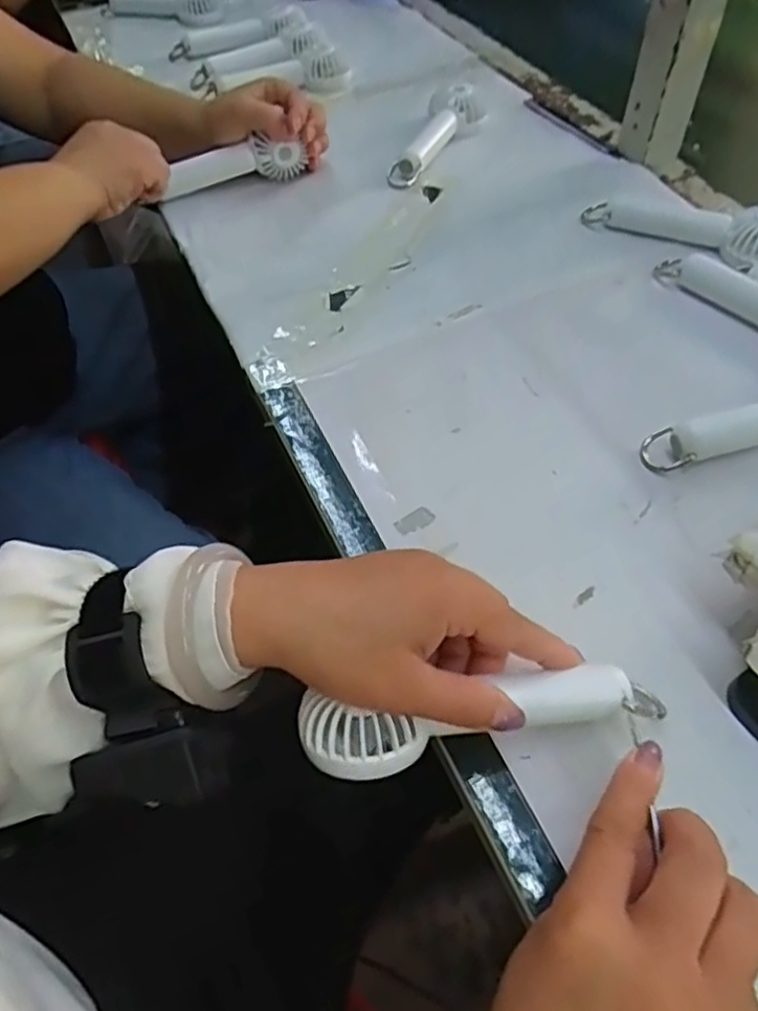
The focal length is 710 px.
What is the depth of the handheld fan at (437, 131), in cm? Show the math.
Endpoints: (387, 176), (474, 91)
Physical size ≈ 11.5 cm
Apparent size = √((474 − 387)² + (176 − 91)²) = 122 px
Depth = focal length × physical size / apparent size = 710 × 11.5 / 122 = 66.9 cm
